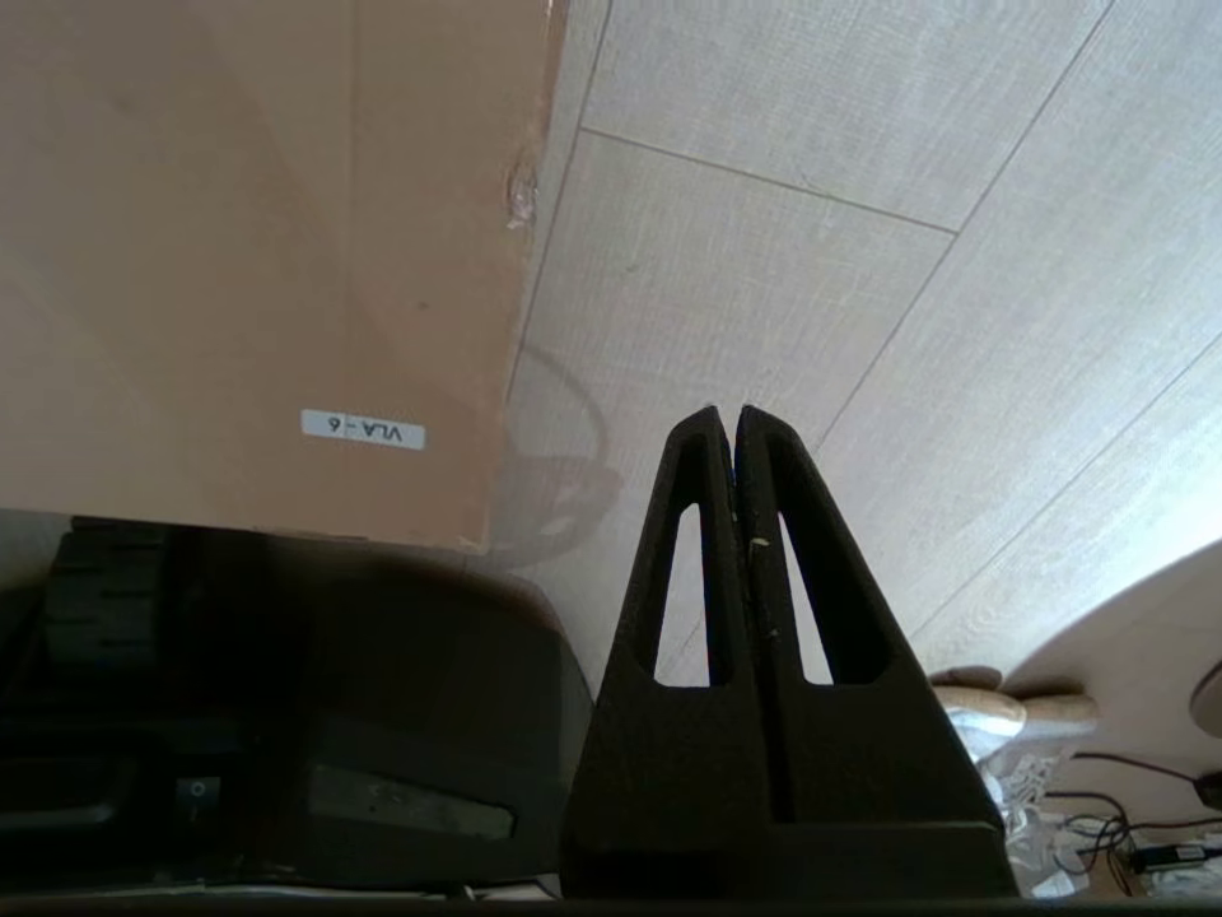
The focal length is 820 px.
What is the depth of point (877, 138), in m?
0.381
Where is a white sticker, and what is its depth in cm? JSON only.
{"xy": [329, 424], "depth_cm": 27.9}
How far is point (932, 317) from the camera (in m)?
0.466
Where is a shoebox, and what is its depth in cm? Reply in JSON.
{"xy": [192, 195], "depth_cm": 22.5}
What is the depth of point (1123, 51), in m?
0.358
